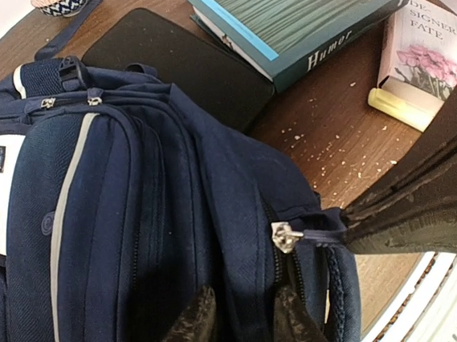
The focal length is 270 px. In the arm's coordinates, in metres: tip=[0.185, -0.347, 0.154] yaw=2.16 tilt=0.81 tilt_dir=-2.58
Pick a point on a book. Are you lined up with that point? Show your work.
Book: at (285, 12)
Where the gripper would land if lowered straight down: (244, 297)
Gap right in the image ≈ 0.048 m
Gap up in the image ≈ 0.266 m
Image right, in the arm's axes = (cos(yaw), sin(yaw)) = (cos(2.16), sin(2.16)) = (-0.556, 0.831)
Image up, in the arm's axes = (-sin(yaw), cos(yaw)) = (-0.831, -0.556)
Move = gap right × image right + gap up × image up = 0.048 × (-0.556, 0.831) + 0.266 × (-0.831, -0.556) = (-0.248, -0.108) m
Goal = tip + move = (0.185, -0.347) + (-0.248, -0.108) = (-0.063, -0.455) m
Distance to move = √((-0.248)² + (-0.108)²) = 0.270 m
Lined up (within 0.02 m)? 0.270 ≥ 0.02, so no
